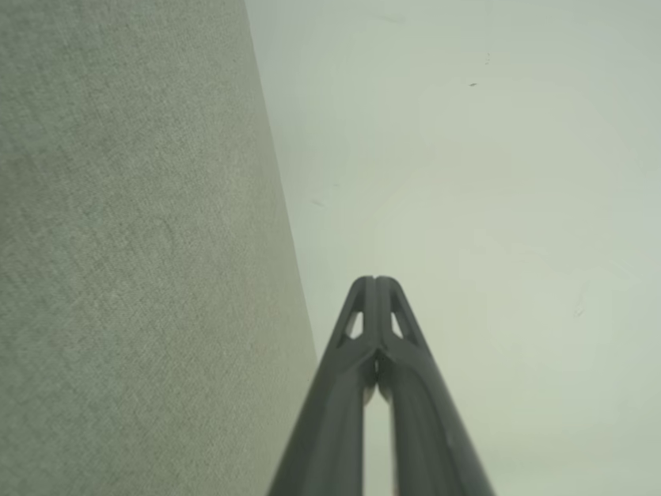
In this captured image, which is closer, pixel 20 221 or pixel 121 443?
pixel 20 221

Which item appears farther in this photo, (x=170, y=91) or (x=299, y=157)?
(x=299, y=157)

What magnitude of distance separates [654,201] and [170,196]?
0.699 m

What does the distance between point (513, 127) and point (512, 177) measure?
0.249 ft

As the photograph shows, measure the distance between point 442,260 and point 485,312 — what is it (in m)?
0.136

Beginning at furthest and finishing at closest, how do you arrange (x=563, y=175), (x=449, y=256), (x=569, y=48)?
1. (x=449, y=256)
2. (x=563, y=175)
3. (x=569, y=48)

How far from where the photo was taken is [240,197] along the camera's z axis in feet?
1.059

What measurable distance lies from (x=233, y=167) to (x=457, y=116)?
0.391m

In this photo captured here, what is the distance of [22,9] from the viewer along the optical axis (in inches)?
5.45

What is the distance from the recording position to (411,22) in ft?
1.692

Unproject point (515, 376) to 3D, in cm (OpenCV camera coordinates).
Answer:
(37.3, 25.8, 72.6)

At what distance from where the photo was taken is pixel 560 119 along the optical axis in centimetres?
54.4

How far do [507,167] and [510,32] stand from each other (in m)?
0.184

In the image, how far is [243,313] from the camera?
1.023 ft

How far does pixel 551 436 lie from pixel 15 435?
0.950 meters

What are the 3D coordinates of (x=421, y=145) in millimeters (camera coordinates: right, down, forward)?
(142, -158, 596)

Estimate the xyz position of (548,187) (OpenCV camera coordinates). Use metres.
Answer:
(0.349, -0.098, 0.593)

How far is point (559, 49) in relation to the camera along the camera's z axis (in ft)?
1.657

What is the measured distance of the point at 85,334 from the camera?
0.160 meters

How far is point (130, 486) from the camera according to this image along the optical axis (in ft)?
0.596

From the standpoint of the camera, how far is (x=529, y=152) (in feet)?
1.883

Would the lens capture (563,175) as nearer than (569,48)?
No

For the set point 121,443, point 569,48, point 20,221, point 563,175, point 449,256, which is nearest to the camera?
point 20,221
